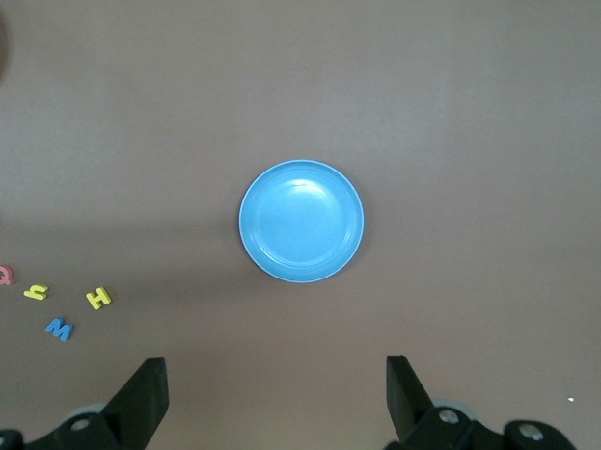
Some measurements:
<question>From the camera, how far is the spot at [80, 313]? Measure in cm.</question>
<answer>Roughly 64.1 cm from the viewpoint.</answer>
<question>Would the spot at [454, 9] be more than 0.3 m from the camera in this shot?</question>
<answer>yes</answer>
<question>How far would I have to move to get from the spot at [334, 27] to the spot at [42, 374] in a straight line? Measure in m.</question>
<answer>Best guess: 0.769 m.</answer>
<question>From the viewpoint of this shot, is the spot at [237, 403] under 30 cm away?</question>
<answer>no</answer>
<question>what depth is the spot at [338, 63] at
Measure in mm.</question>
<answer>Approximately 574 mm.</answer>
